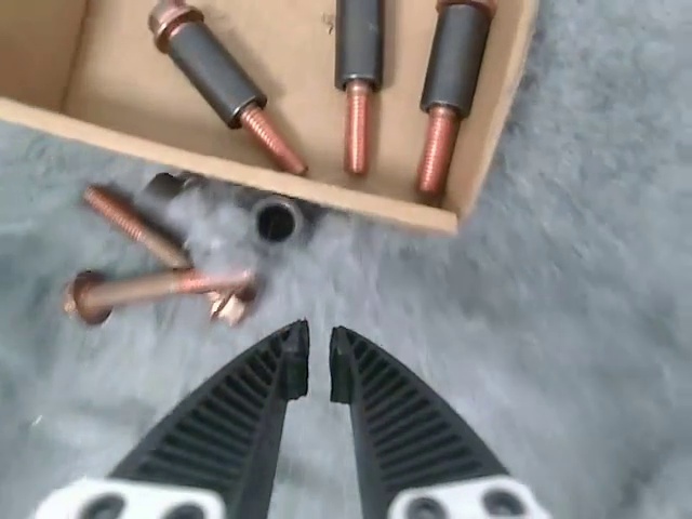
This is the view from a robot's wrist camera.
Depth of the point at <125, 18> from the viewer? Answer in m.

about 0.191 metres

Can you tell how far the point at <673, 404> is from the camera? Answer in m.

about 0.179 metres

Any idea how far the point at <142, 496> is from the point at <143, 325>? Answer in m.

about 0.122 metres

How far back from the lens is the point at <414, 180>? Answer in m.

about 0.184 metres

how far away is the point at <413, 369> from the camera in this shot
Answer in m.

about 0.182 metres

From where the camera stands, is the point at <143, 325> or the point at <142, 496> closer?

the point at <142, 496>

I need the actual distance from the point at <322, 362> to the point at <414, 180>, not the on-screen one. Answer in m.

about 0.077 metres

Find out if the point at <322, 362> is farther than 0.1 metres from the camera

yes

